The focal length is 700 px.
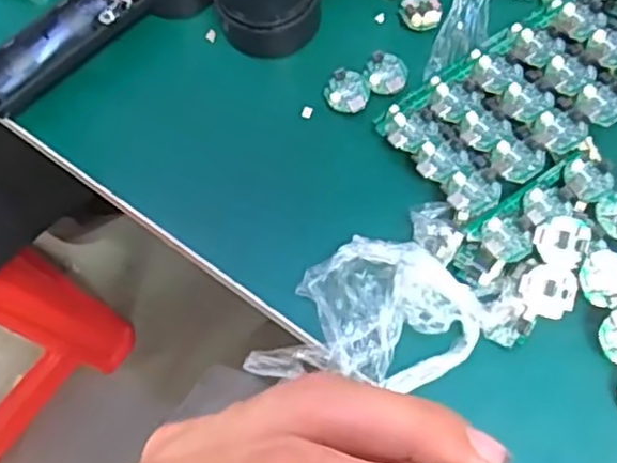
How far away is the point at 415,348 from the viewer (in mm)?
333

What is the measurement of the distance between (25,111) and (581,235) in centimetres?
30.6

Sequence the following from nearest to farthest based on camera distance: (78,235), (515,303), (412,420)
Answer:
(412,420) < (515,303) < (78,235)

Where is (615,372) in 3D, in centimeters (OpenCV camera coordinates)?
(14.0, 6.4, 32.0)

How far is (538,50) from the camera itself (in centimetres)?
36.9

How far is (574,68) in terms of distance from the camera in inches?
14.21

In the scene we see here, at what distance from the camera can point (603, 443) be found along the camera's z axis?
0.319 meters

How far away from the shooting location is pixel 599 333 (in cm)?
32.2

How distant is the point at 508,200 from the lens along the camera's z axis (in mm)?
344

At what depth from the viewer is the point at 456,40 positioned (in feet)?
1.312

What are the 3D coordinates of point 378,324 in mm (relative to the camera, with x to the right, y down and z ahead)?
(33, 44, 334)

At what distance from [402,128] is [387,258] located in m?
0.071

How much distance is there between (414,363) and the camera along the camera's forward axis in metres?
0.333

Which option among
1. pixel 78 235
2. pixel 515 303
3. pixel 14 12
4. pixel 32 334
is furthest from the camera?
pixel 78 235

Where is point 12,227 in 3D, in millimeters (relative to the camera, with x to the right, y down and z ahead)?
(-271, -4, 646)

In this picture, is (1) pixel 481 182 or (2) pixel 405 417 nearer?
(2) pixel 405 417

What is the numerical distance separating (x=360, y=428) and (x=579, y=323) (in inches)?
7.32

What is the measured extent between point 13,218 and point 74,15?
0.290 metres

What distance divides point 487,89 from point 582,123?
5.1 centimetres

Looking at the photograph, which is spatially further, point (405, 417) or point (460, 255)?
point (460, 255)

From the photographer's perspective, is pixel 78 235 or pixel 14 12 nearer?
pixel 14 12

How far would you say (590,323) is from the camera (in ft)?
1.061

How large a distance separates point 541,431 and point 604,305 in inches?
2.59
